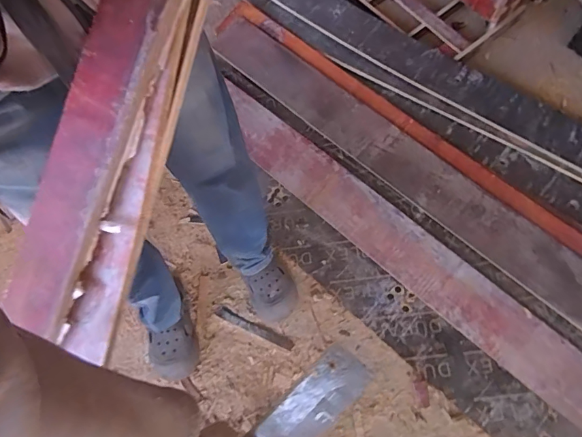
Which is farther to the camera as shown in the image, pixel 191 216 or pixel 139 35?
pixel 191 216

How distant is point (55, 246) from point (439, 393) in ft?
3.189

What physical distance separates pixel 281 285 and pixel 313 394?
2.018 feet

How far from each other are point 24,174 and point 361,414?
3.036ft

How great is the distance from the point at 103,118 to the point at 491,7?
1.373 m

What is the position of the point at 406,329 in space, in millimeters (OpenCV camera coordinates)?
(310, 298, 1144)

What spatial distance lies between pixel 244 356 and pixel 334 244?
0.398 m

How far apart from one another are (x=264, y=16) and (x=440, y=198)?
34.56 inches

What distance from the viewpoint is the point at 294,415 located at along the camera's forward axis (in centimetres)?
54.9

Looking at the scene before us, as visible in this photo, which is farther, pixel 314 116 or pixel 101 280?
pixel 314 116

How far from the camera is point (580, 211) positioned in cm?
118.8

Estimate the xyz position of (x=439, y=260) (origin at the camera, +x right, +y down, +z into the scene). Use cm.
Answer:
(40.8, 11.6, 116.7)

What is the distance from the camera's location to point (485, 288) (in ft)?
3.717

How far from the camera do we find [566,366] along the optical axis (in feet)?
3.476

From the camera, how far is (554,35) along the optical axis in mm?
1477

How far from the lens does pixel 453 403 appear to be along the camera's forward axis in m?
1.072

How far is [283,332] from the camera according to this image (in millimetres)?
1182

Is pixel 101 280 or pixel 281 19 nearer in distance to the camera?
pixel 101 280

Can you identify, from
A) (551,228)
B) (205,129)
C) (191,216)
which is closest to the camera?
(205,129)

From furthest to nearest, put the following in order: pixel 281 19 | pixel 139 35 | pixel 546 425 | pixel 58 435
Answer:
pixel 281 19
pixel 546 425
pixel 139 35
pixel 58 435

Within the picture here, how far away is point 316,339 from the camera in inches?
45.75

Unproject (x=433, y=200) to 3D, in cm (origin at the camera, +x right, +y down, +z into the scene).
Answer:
(41.0, -5.3, 122.6)

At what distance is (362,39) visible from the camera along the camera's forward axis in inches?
56.59
